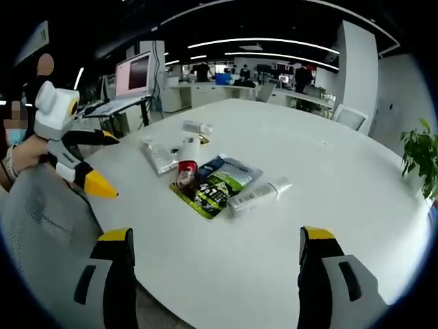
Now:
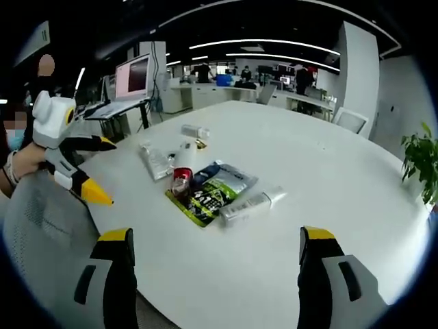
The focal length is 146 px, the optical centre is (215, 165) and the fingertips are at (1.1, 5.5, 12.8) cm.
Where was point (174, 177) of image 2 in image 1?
[179, 170]
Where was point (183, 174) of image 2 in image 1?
[188, 166]
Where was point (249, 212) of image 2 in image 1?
[256, 202]
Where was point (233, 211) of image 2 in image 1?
[241, 201]
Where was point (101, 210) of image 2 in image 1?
[104, 205]
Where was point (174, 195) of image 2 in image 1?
[179, 187]
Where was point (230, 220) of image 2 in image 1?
[238, 210]
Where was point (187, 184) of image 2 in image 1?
[193, 176]
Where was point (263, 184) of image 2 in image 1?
[268, 176]
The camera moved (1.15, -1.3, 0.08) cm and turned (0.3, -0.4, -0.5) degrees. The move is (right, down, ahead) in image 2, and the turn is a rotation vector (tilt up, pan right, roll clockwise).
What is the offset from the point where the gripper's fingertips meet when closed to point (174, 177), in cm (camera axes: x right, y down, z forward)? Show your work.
Match in image 1: (179, 170)
Lens distortion: small
Corrected for the turn = (179, 170) rotated by (-0.3, 0.4, 0.5) degrees = (180, 170)
Parallax in y = 170 - 177 = -7 px, too small to triangulate
Depth by eye ≈ 27.6 cm
Right of the camera ≈ -8.0 cm
Down from the camera ≈ 2.3 cm
From the fingertips = (right, down, depth) - fingertips = (-8.0, 2.3, 27.6) - (1.1, 5.5, 12.8) = (-9.1, -3.2, 14.8) cm
Between the fingers? no
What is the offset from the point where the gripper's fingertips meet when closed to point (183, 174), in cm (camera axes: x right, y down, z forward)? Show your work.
Match in image 1: (188, 166)
Lens distortion: small
Corrected for the turn = (188, 166) rotated by (-0.3, 0.4, 0.5) degrees = (189, 167)
Parallax in y = 167 - 174 = -7 px, too small to triangulate
Depth by eye ≈ 27.5 cm
Right of the camera ≈ -6.2 cm
Down from the camera ≈ 1.8 cm
From the fingertips = (right, down, depth) - fingertips = (-6.2, 1.8, 27.5) - (1.1, 5.5, 12.8) = (-7.3, -3.7, 14.7) cm
Between the fingers? no
